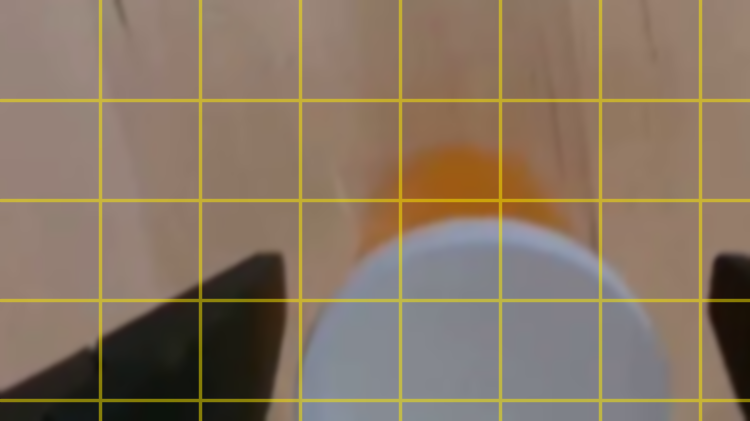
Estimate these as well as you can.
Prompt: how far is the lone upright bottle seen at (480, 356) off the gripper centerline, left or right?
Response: 0.2 in to the left.

